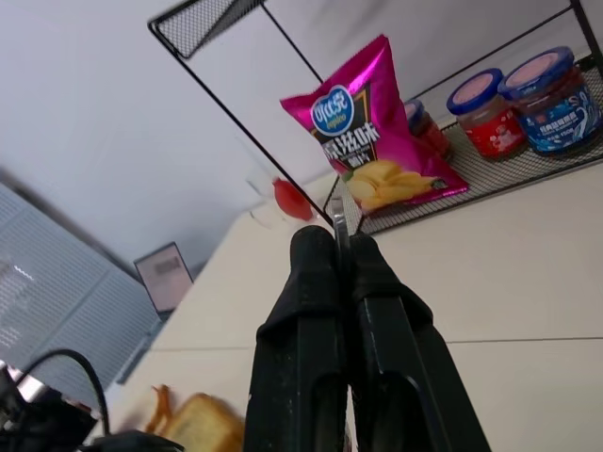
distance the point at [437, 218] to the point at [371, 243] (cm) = 34.0
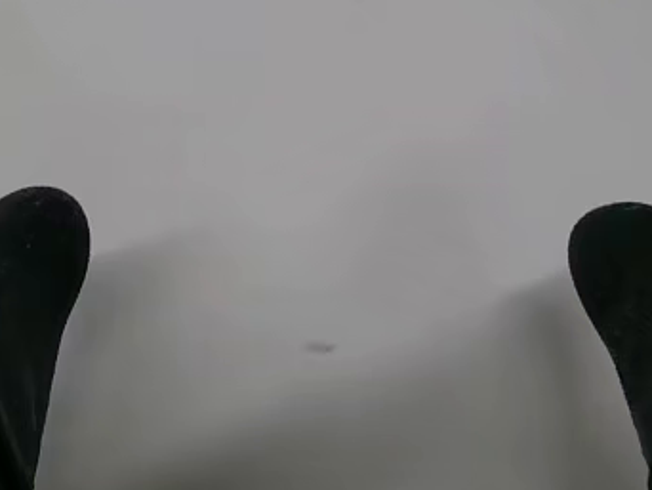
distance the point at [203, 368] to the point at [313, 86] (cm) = 7.2
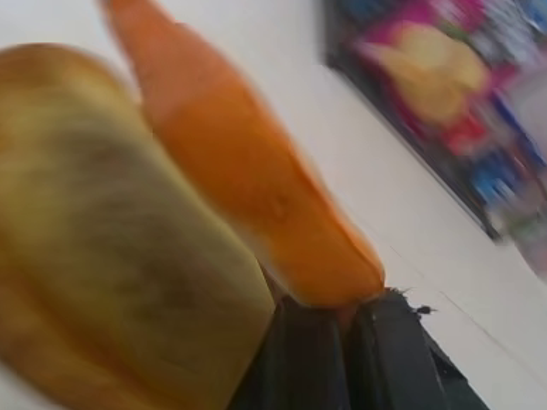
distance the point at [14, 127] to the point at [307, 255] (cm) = 11.3
